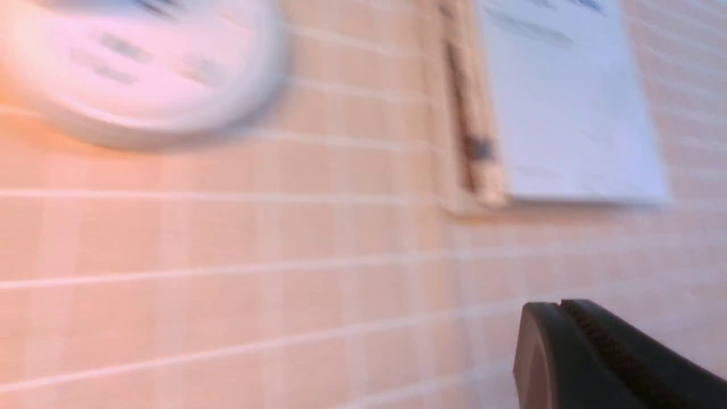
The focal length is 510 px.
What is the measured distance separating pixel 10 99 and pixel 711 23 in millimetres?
774

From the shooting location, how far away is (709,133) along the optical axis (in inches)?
22.95

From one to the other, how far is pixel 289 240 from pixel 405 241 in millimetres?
79

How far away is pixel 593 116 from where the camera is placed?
0.387 metres

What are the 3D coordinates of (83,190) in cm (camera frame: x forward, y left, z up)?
(22.8, 12.5, 0.9)

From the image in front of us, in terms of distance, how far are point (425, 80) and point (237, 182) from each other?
171mm

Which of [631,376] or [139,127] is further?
[139,127]

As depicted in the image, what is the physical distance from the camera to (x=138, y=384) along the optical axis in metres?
0.211

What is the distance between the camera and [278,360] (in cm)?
24.6

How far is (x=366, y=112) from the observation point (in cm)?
33.6

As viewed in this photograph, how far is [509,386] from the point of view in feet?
1.062

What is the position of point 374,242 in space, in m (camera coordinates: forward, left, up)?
(0.305, -0.005, -0.019)

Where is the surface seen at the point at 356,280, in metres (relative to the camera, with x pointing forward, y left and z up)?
(0.289, 0.005, -0.040)

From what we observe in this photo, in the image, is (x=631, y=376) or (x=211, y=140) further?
(x=211, y=140)

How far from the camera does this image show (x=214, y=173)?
263mm

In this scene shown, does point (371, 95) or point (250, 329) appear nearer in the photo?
point (250, 329)

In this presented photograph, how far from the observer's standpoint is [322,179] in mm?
299

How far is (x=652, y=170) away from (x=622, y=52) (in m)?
0.108

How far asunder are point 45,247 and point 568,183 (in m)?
0.300

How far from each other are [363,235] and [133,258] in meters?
0.125

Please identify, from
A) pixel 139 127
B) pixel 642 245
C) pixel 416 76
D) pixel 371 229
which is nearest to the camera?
pixel 139 127

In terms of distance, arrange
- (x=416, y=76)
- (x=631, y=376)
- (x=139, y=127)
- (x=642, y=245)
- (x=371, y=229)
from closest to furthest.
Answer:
1. (x=631, y=376)
2. (x=139, y=127)
3. (x=371, y=229)
4. (x=416, y=76)
5. (x=642, y=245)

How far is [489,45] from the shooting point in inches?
13.45
